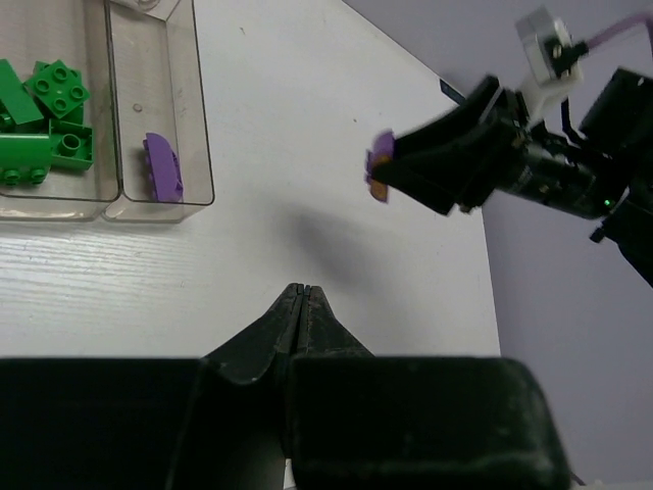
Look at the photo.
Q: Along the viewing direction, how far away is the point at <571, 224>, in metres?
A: 0.777 metres
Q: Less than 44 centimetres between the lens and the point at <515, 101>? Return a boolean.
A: true
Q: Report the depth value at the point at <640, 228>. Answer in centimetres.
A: 32.3 centimetres
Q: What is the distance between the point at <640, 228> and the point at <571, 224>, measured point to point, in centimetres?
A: 51.1 centimetres
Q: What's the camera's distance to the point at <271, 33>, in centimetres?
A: 53.1 centimetres
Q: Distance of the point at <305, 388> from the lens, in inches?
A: 1.3 inches
